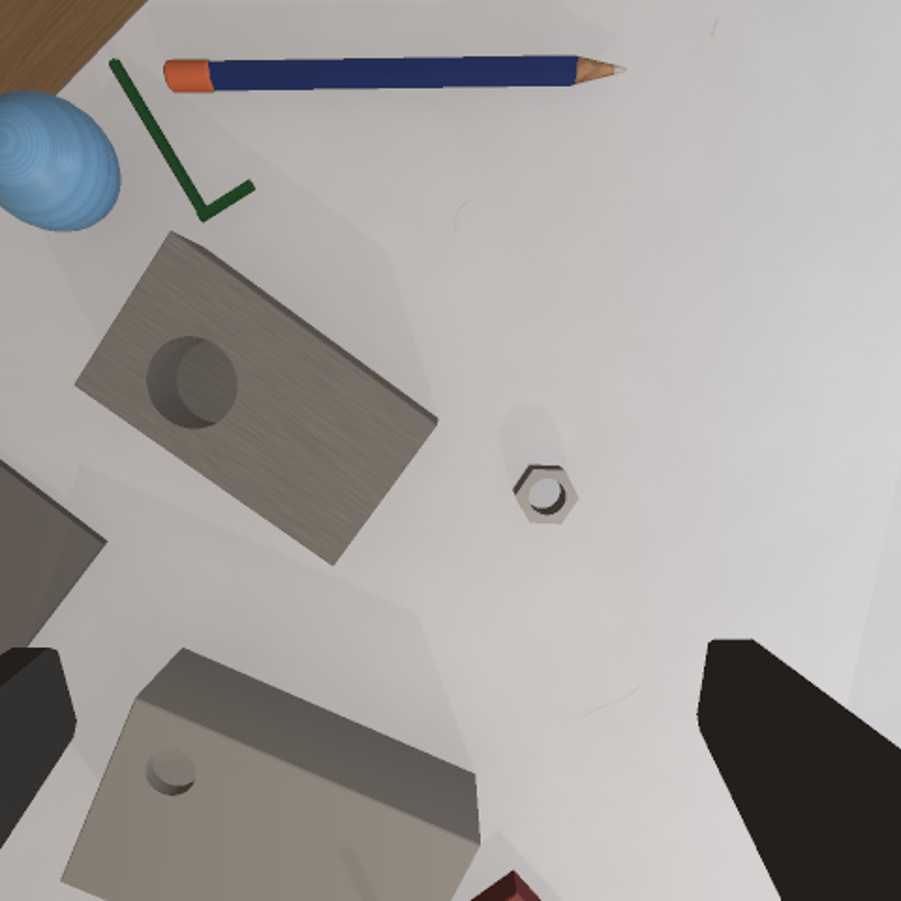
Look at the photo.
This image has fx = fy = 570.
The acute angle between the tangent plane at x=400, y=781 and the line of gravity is 0°.
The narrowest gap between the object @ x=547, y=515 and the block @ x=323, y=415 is 1.5in.
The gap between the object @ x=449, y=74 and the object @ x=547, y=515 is 5.0in.
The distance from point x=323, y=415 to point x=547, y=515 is 3.3in.
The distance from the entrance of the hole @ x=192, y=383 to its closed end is 0.8in.
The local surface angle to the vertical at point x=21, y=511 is 90°.
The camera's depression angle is 82°.
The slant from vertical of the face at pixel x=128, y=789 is 90°.
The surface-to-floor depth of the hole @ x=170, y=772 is 0.2in.
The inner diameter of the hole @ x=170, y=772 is 0.7in.
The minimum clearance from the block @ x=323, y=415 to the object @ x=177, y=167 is 0.3in.
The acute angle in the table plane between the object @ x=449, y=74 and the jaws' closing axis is 1°.
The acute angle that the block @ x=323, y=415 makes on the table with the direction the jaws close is 37°.
